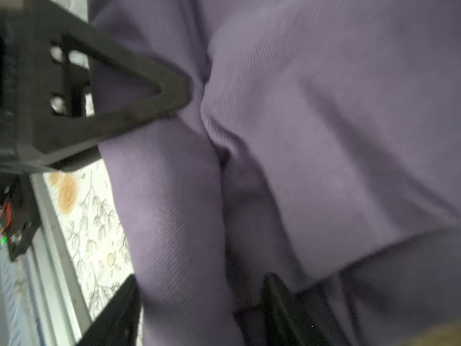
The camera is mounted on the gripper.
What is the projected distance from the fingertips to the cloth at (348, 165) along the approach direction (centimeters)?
1.5 centimeters
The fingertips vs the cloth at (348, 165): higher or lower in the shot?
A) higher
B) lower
B)
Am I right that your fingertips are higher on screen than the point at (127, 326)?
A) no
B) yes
B)
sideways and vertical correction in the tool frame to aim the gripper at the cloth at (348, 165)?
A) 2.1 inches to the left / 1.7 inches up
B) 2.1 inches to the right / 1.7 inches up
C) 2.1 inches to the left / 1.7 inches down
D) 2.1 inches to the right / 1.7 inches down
B)
